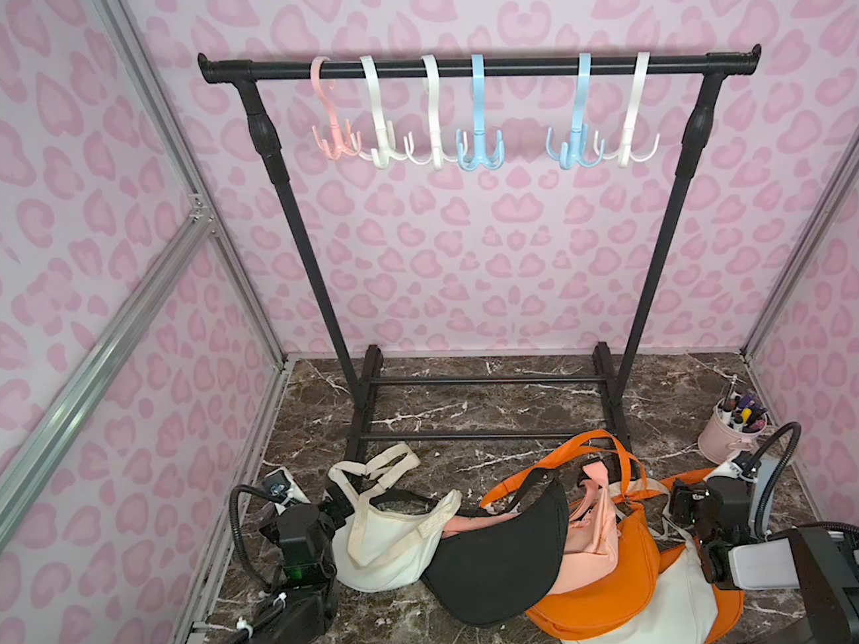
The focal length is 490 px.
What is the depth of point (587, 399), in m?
1.136
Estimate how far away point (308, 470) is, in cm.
102.6
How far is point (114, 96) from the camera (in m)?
0.743
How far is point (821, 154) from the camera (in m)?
0.899
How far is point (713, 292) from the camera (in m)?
1.140
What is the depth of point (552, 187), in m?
0.954
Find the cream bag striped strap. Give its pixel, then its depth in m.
(374, 547), 0.898 m
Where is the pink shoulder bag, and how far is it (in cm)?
(592, 546), 82.0 cm
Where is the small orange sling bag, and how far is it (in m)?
(620, 607), 0.791 m
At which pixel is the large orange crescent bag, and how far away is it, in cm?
(729, 602), 79.9 cm
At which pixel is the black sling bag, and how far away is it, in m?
(490, 569), 0.854 m
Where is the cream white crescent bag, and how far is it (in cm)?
(676, 625), 78.6 cm
